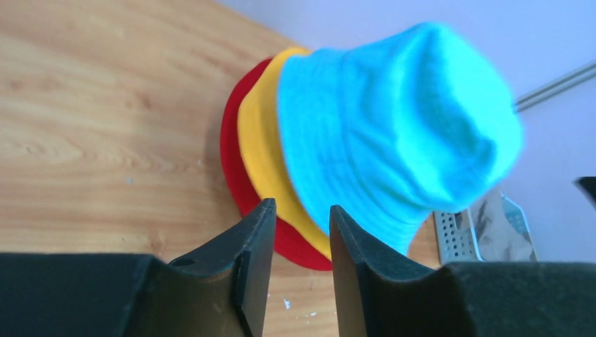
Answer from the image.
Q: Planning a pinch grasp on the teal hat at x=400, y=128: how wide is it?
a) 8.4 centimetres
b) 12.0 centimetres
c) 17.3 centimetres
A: c
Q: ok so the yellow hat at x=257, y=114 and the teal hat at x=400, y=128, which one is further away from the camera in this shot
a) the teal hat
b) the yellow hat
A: b
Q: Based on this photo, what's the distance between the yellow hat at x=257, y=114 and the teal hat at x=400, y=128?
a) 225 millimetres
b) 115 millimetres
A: b
